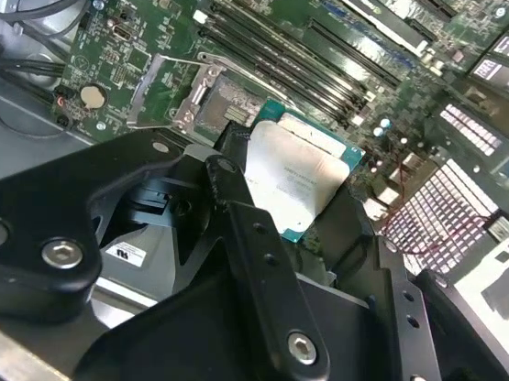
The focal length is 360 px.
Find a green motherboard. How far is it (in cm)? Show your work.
Location: (355, 48)
Edge pixels: (68, 64), (475, 64)
Span in the image = 475 - 68 = 407 px
Physical span: about 33.9 cm
Distance = focal length * physical span / span in the image = 360 * 33.9 / 407 = 30.0 cm
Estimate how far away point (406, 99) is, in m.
0.313
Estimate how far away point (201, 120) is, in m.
0.322
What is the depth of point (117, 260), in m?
0.252
